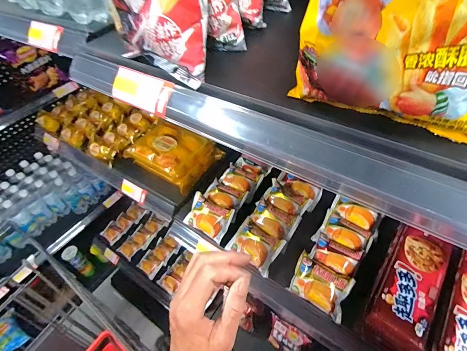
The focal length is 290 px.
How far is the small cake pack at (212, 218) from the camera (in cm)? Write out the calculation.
Edge pixels: (190, 208), (228, 227)
Actual size ~ 9.5 cm
Apparent size = sqrt((228 - 190)**2 + (227 - 208)**2) = 42 px
Distance = focal length * actual size / apparent size = 290 * 9.5 / 42 = 65.6 cm
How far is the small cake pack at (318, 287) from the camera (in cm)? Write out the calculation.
Edge pixels: (295, 267), (347, 296)
Actual size ~ 10.6 cm
Apparent size = sqrt((347 - 295)**2 + (296 - 267)**2) = 60 px
Distance = focal length * actual size / apparent size = 290 * 10.6 / 60 = 51.2 cm
